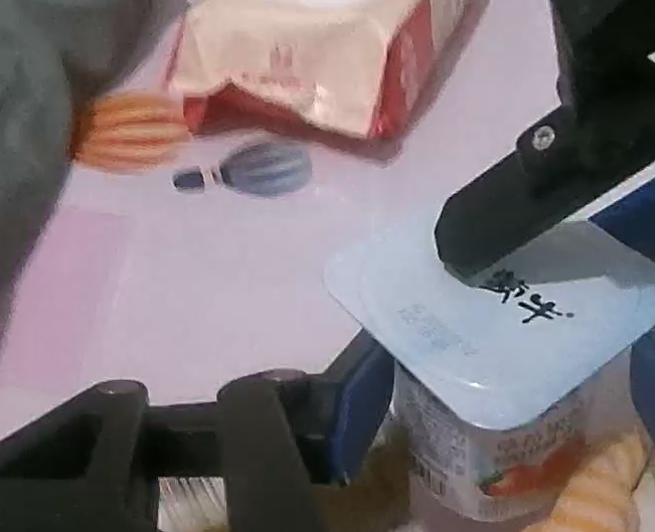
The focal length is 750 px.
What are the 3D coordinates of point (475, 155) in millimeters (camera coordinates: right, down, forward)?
(66, -49, 327)

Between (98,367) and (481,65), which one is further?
(481,65)

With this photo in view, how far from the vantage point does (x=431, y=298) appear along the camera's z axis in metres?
0.146

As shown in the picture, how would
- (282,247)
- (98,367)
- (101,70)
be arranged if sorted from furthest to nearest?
(101,70), (282,247), (98,367)

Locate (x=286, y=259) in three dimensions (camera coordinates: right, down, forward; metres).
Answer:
(-0.016, -0.002, 0.293)

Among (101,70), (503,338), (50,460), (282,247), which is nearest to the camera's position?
(50,460)

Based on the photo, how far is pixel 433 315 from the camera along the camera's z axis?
0.143 metres

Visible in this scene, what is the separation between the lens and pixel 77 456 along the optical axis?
91mm

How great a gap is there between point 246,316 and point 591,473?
0.466ft

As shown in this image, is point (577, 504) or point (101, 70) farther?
point (101, 70)

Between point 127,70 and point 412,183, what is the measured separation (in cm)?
16.8

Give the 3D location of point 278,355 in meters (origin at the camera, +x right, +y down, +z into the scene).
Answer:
(-0.018, 0.031, 0.258)

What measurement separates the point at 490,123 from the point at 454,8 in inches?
2.90

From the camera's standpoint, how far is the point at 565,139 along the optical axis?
118 millimetres

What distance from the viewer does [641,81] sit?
10.5 centimetres

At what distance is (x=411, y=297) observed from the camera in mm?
147

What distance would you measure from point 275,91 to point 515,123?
0.374 ft

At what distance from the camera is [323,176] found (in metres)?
0.327

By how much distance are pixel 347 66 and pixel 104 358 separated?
0.160 m

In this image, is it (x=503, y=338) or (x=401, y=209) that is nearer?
(x=503, y=338)

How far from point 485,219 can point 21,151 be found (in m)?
0.228

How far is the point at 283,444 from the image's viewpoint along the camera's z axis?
89 millimetres

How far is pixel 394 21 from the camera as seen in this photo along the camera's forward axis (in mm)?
318
